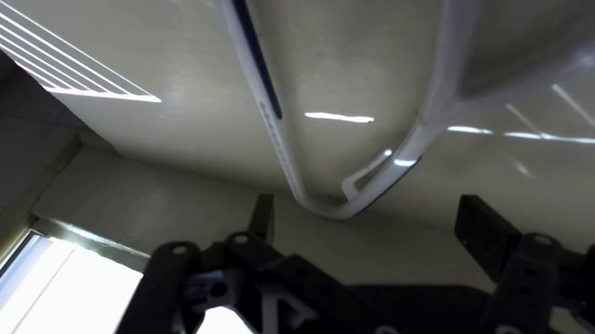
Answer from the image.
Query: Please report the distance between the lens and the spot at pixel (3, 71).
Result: about 537 millimeters
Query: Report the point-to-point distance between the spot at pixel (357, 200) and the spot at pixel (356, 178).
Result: about 16 millimeters
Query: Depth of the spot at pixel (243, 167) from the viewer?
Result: about 255 millimeters
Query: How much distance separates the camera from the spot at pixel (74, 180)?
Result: about 357 millimeters
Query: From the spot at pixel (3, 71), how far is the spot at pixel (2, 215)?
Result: about 324 millimeters
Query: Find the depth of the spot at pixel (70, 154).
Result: about 383 millimeters
